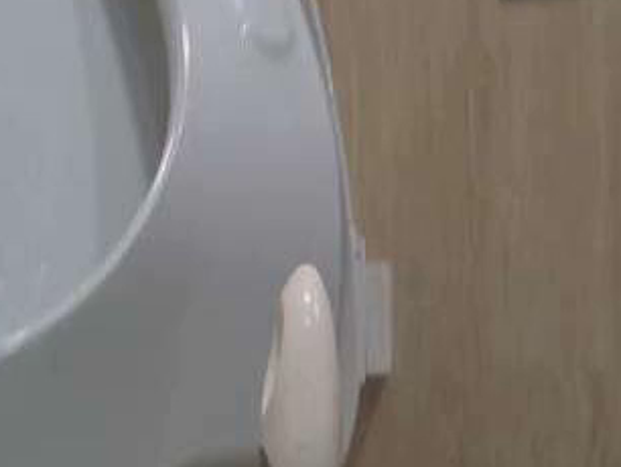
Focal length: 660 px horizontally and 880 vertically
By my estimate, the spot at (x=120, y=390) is 10.2 in from the camera.
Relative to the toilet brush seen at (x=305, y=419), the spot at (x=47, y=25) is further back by 6.0 in.
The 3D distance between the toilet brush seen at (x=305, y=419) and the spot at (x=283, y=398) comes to 0.3 in.
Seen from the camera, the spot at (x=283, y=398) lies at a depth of 6.9 in.
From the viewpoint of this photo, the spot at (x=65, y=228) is 11.7 in away.
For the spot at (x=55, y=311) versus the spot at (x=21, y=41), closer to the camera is the spot at (x=55, y=311).
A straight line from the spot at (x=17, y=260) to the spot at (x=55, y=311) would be 2.1 in long.
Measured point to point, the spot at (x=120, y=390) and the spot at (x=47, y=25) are 5.9 in apart.
